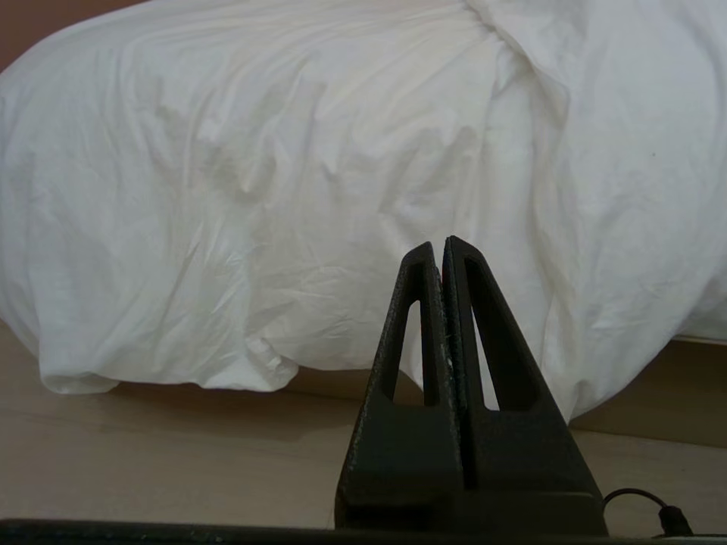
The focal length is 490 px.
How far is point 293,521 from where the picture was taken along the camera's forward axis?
74.2 cm

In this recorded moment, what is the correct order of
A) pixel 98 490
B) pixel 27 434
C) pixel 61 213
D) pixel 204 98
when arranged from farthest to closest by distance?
pixel 27 434
pixel 98 490
pixel 61 213
pixel 204 98

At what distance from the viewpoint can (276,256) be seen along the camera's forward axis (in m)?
0.54

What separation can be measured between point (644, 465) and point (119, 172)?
88.0cm

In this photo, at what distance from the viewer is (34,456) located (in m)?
0.89

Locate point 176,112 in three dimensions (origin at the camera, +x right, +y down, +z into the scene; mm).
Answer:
(-215, -186, 582)

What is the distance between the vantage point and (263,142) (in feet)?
1.81

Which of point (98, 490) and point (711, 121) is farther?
point (98, 490)

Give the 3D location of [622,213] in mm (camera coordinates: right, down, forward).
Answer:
(229, -53, 415)

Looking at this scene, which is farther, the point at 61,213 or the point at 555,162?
the point at 61,213

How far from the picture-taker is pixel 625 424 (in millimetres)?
781

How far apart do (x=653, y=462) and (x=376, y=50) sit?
29.64 inches

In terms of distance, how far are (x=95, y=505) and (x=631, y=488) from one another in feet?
2.82

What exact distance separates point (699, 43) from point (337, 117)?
0.35 m

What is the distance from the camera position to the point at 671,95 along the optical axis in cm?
41.9

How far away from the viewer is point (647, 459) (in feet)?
2.49

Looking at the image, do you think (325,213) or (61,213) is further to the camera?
(61,213)

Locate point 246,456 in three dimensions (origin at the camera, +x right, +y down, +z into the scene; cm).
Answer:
(-19.5, 31.1, 83.7)

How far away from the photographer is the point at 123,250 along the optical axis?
0.61m

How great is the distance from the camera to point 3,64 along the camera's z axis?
1533 millimetres

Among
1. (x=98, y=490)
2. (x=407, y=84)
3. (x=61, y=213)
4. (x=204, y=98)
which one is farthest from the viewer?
(x=98, y=490)

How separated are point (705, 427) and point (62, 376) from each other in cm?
96.6

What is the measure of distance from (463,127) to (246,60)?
0.28 metres
